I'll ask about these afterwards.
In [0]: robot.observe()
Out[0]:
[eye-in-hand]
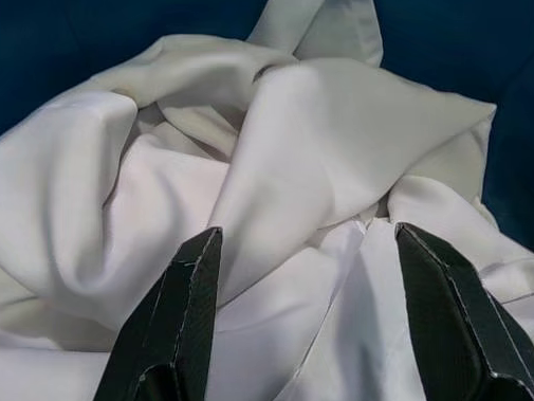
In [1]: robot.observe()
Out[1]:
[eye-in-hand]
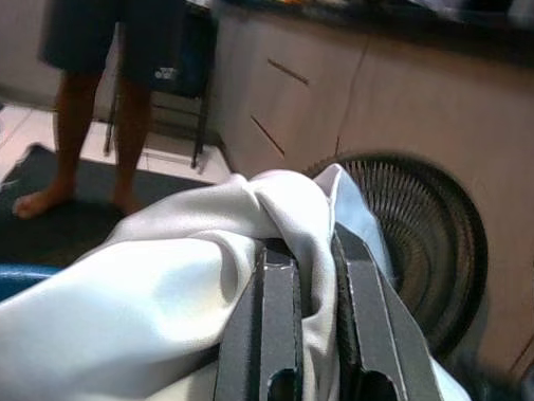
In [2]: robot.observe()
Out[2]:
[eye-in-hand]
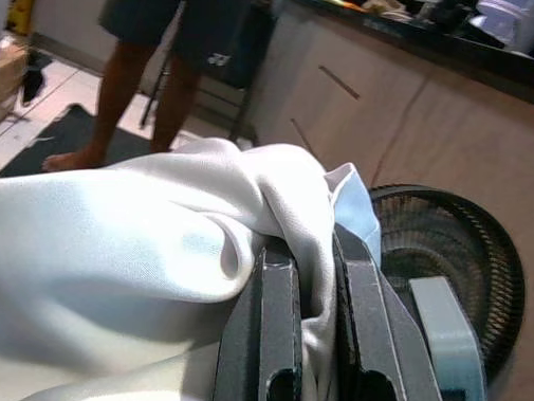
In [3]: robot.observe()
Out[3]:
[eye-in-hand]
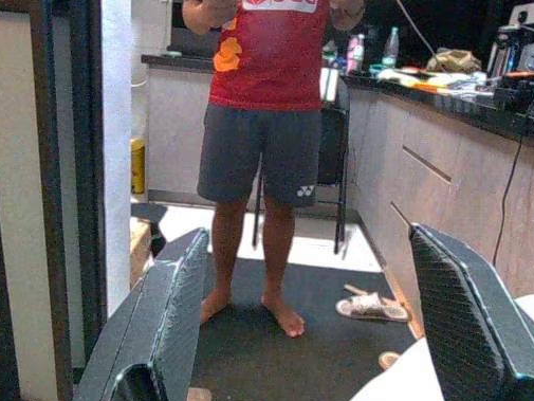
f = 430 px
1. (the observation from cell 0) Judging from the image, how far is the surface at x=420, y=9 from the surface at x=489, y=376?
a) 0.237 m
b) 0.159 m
b) 0.159 m
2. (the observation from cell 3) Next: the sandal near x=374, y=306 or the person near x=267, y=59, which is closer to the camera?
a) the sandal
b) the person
b) the person
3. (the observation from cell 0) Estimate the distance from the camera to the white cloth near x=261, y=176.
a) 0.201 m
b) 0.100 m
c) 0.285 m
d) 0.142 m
d) 0.142 m
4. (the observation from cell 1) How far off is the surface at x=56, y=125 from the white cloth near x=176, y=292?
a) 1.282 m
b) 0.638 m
a) 1.282 m
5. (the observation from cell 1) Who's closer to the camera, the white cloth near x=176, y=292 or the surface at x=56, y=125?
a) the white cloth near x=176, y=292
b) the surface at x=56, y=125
a) the white cloth near x=176, y=292
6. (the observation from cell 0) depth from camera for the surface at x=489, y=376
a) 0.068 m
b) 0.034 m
a) 0.068 m
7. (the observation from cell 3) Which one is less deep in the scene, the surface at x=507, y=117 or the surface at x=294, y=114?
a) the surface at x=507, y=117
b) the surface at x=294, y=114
a) the surface at x=507, y=117
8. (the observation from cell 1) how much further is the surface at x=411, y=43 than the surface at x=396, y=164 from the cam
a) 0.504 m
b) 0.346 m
b) 0.346 m
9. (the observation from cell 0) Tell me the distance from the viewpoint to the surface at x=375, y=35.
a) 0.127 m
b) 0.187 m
b) 0.187 m
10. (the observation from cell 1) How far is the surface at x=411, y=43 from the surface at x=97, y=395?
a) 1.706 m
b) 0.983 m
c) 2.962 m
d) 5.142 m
b) 0.983 m
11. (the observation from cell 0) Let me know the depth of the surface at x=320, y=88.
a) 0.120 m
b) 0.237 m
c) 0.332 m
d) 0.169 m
d) 0.169 m
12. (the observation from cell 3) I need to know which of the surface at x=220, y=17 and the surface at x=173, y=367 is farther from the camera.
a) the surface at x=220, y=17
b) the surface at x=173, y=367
a) the surface at x=220, y=17
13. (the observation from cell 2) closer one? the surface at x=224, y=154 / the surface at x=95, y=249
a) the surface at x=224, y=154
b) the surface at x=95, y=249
b) the surface at x=95, y=249
